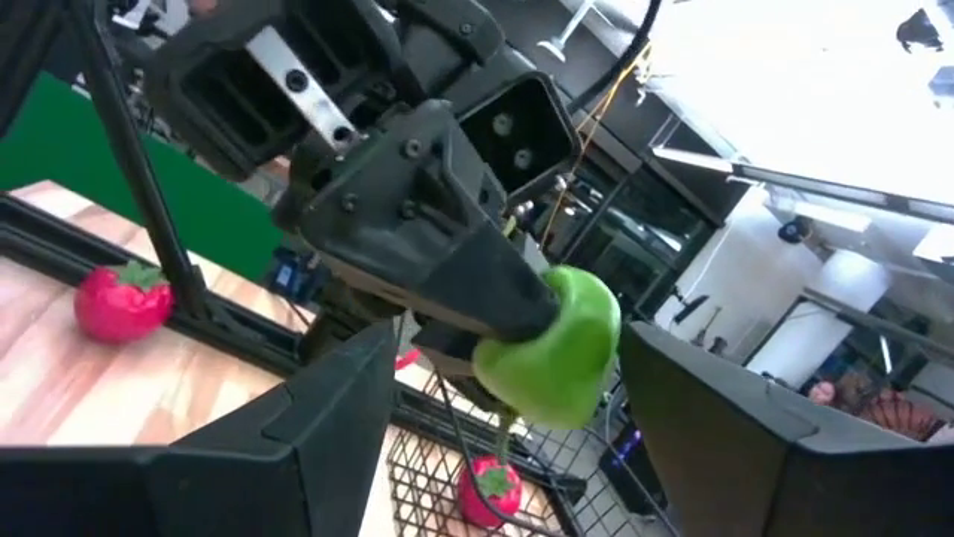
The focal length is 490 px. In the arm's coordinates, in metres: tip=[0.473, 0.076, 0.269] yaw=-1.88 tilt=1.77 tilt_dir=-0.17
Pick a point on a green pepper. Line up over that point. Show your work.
Green pepper: pixel (574, 351)
Going straight down, the gripper lands at: (522, 349)
Error right in the image ≈ 0.008 m
Error up in the image ≈ -0.005 m
Image right, in the arm's axes = (cos(yaw), sin(yaw)) = (cos(-1.88), sin(-1.88)) = (-0.304, -0.953)
Image up, in the arm's axes = (-sin(yaw), cos(yaw)) = (0.953, -0.304)
Move = error right × image right + error up × image up = 0.008 × (-0.304, -0.953) + (-0.005) × (0.953, -0.304) = (-0.007, -0.006) m
New position = tip + move = (0.473, 0.076) + (-0.007, -0.006) = (0.466, 0.070) m
Distance to move = √((-0.007)² + (-0.006)²) = 0.009 m
Lined up to begin with (within 0.02 m)? 0.009 < 0.02, so yes
